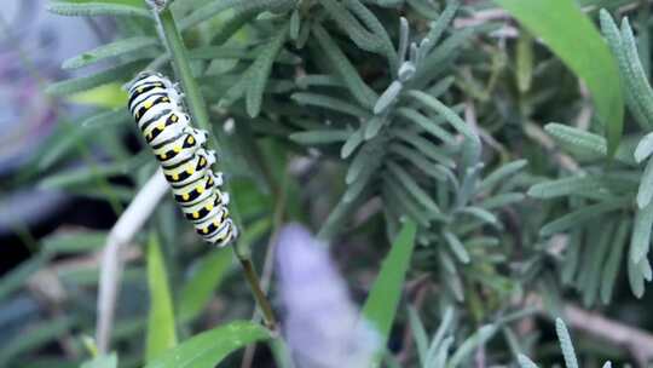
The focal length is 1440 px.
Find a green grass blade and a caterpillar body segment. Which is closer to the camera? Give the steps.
Green grass blade: pixel (159, 304), depth ≈ 34.5 cm
Caterpillar body segment: pixel (181, 155), depth ≈ 29.2 cm
Depths: 29.2 < 34.5
Closer to the camera: caterpillar body segment
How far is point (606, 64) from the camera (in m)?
0.268
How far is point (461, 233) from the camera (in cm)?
33.5
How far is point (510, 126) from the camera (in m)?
0.360
